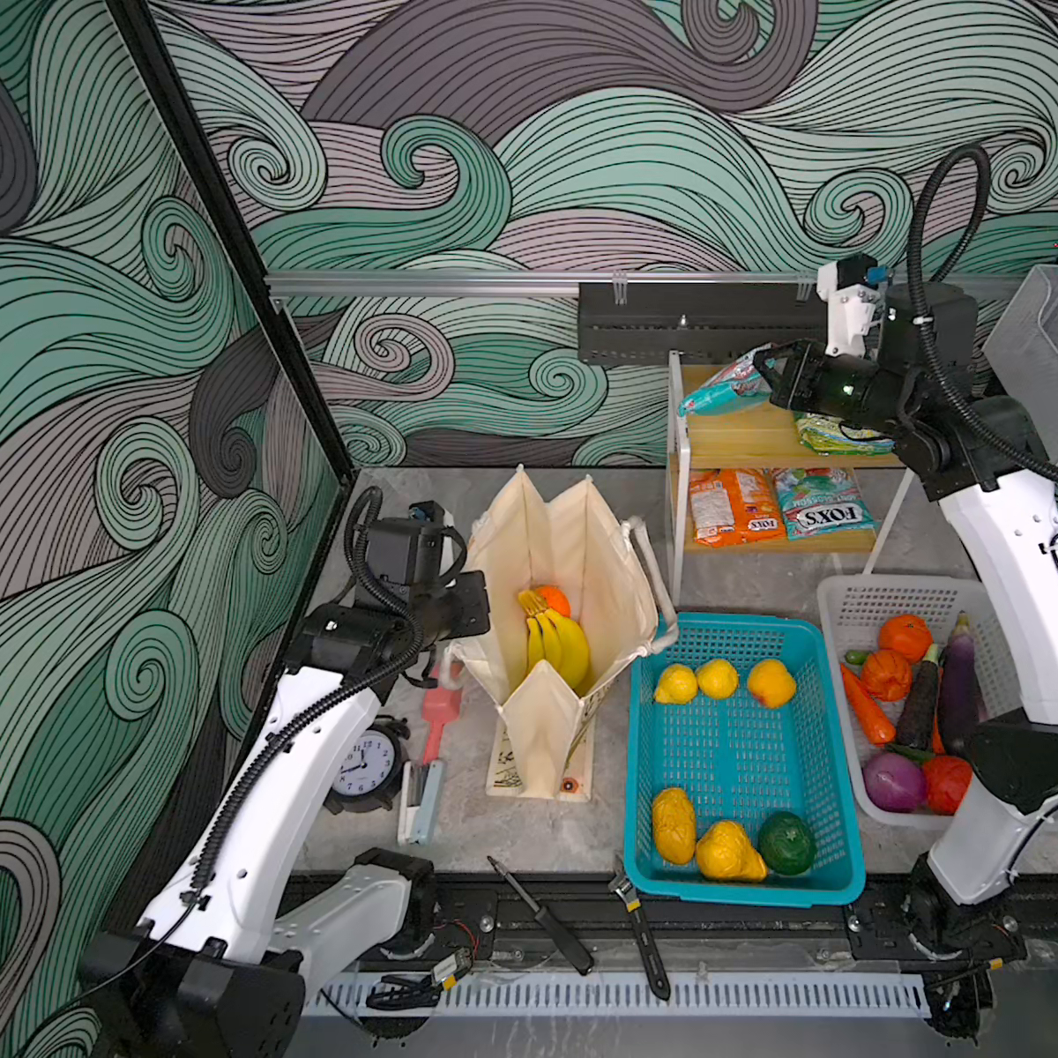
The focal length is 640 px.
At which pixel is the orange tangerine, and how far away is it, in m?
(553, 597), 0.982 m
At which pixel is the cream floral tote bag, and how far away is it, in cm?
(575, 589), 104.3 cm
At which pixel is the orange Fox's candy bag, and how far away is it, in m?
(727, 507), 0.936 m
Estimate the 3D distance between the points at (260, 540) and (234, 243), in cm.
43.4
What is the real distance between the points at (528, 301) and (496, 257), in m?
0.086
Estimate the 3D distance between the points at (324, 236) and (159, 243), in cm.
21.0
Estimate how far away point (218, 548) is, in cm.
90.3
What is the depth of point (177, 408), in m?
0.812
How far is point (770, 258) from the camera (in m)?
0.958
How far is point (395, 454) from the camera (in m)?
1.252
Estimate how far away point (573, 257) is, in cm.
95.8
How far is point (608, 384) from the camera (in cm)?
114.4
